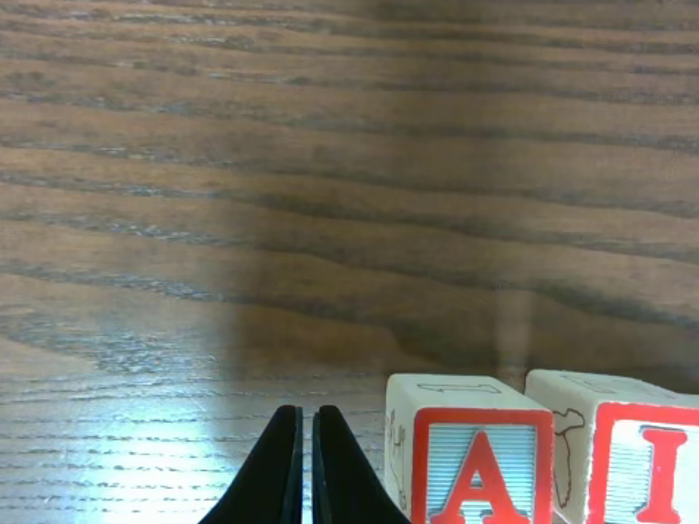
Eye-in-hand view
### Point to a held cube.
I can't see the held cube here.

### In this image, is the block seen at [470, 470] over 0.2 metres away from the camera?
No

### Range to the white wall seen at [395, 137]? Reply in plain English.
I don't see the white wall anywhere in the frame.

